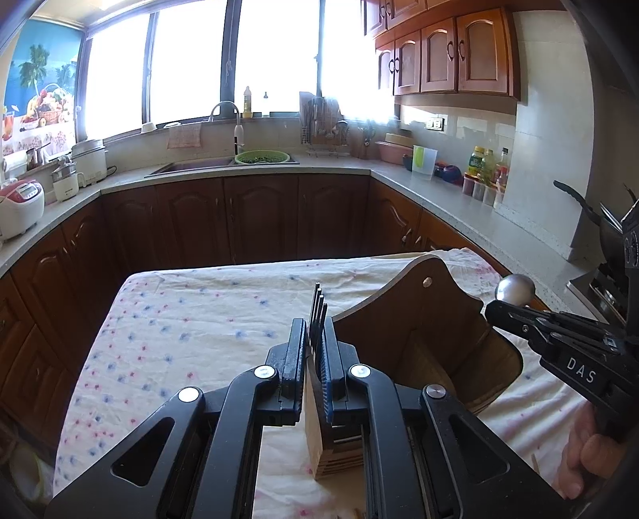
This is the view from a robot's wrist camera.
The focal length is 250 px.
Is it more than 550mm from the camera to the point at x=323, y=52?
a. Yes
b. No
a.

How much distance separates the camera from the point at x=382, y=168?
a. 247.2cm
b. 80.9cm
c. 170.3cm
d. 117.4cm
d.

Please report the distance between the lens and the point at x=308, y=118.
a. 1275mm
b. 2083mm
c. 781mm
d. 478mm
a.

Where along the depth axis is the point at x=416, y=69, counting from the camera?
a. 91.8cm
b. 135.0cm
a.

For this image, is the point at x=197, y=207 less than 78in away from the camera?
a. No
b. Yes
b.

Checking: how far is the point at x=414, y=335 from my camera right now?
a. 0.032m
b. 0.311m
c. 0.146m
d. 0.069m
c.

